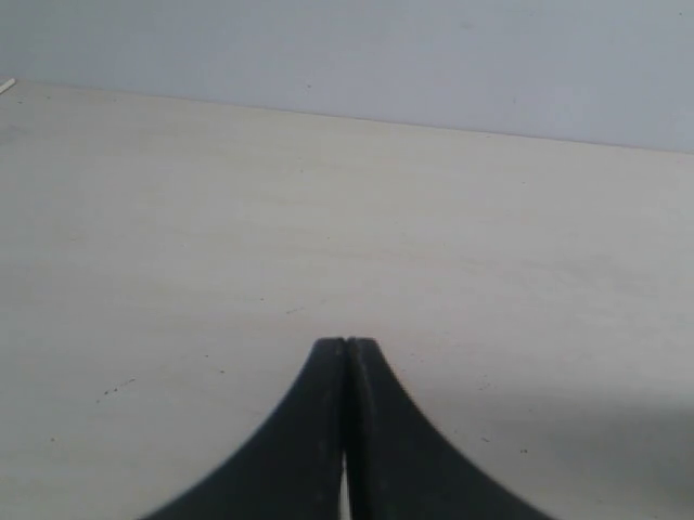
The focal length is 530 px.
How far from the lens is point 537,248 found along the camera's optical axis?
48.0 centimetres

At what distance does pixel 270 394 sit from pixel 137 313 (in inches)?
4.42

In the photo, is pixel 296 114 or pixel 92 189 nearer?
pixel 92 189

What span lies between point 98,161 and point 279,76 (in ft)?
0.766

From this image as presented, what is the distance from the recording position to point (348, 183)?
0.536 m

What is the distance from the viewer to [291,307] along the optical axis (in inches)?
15.11

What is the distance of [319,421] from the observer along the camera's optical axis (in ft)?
0.267

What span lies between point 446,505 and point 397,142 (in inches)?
23.08

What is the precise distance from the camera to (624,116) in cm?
67.1

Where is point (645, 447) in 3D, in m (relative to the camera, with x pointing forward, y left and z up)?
(0.322, -0.180, -0.127)

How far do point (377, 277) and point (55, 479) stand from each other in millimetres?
245

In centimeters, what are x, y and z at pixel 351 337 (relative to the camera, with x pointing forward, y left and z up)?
(36.4, -0.5, -6.9)

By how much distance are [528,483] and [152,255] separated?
0.300 meters

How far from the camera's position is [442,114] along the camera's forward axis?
66.8 centimetres

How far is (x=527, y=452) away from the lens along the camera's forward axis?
0.310m

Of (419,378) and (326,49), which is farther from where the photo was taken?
(326,49)

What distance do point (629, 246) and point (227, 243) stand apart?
1.200ft

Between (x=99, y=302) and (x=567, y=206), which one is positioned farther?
(x=567, y=206)

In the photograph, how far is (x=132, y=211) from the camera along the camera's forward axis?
1.492ft

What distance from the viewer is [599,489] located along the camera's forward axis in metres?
0.297

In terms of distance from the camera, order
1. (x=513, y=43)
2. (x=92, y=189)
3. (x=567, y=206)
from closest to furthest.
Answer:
(x=92, y=189) → (x=567, y=206) → (x=513, y=43)

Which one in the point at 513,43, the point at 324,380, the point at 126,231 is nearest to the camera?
the point at 324,380

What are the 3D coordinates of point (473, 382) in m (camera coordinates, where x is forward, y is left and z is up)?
(0.347, -0.083, -0.095)
